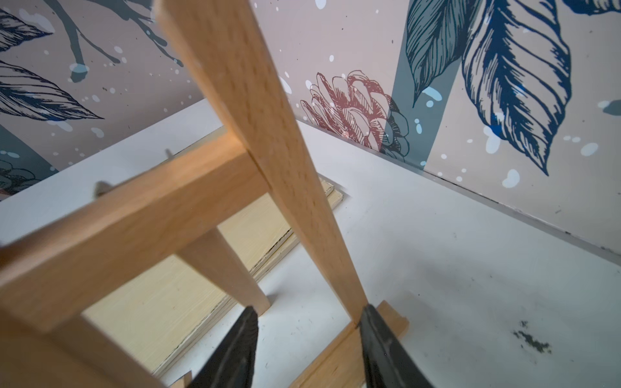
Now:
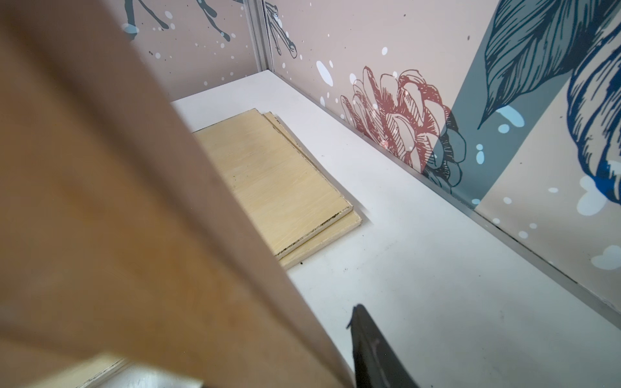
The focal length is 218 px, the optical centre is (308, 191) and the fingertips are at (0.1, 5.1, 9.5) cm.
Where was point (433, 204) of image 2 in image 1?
[393, 172]
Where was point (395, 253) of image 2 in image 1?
[373, 214]
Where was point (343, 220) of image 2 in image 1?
[329, 198]
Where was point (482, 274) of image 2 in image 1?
[437, 212]
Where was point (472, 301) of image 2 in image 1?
[433, 232]
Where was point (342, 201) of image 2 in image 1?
[324, 184]
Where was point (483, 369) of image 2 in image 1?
[448, 273]
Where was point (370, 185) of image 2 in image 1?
[343, 168]
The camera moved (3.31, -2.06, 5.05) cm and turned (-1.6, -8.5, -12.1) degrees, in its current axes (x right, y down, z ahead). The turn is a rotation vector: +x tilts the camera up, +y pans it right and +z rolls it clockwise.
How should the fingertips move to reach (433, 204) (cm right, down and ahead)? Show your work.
Same point in image 1: (393, 172)
Lens distortion: small, but non-square pixels can throw off triangulation
Estimated depth ~ 29.7 cm
Right of the camera ~ 17.0 cm
Down from the camera ~ 1.6 cm
From the fingertips = (right, down, depth) - fingertips = (17.0, 1.6, 29.7) - (0.1, 5.1, 9.5) = (16.9, -3.5, 20.2) cm
Would the fingertips close on that exact spot? no
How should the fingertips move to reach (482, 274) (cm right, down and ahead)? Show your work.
Same point in image 1: (437, 212)
Lens distortion: small, but non-square pixels can throw off triangulation
Estimated depth ~ 23.5 cm
Right of the camera ~ 18.8 cm
Down from the camera ~ 8.3 cm
From the fingertips = (right, down, depth) - fingertips = (18.8, 8.3, 23.5) - (0.1, 5.1, 9.5) = (18.7, 3.2, 14.0) cm
Would the fingertips close on that exact spot? no
